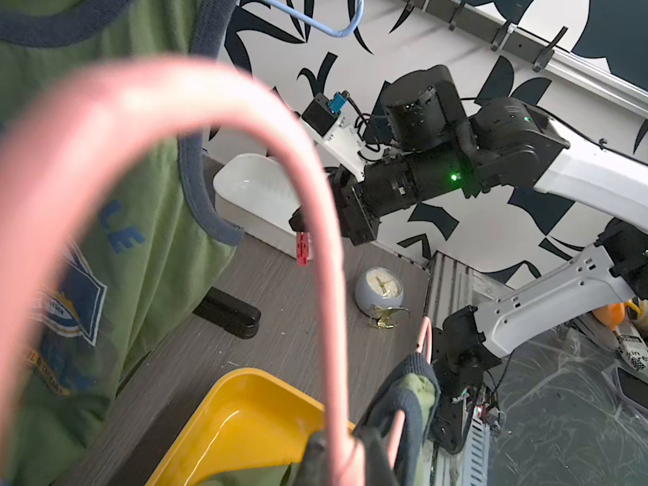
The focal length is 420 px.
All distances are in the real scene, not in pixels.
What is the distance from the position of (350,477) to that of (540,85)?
0.768 m

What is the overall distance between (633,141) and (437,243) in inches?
15.79

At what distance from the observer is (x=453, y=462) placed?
626 mm

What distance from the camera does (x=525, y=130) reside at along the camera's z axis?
37.7 centimetres

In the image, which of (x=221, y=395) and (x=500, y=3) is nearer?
(x=221, y=395)

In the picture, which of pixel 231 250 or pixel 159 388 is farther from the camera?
pixel 159 388

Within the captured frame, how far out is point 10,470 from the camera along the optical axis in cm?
42.7

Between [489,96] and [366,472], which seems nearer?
[366,472]

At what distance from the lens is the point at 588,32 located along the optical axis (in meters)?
0.625

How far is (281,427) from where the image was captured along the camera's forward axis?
22.42 inches

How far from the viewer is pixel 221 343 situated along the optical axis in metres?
0.638

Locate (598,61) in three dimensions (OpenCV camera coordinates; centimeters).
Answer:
(44.2, -27.4, 64.3)

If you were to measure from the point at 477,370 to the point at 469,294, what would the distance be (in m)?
0.271

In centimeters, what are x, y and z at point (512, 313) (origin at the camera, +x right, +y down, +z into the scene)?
(26.7, 9.1, 58.5)

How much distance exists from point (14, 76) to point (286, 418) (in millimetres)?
459

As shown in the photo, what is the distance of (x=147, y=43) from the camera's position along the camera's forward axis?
0.857 ft

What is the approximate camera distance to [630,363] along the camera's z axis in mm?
871

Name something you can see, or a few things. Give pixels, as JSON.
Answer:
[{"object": "pink hanger", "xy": [114, 83]}]
